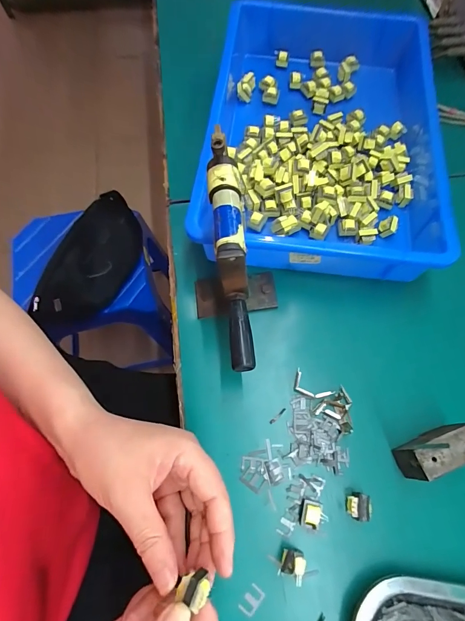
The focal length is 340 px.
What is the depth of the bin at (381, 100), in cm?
39.4
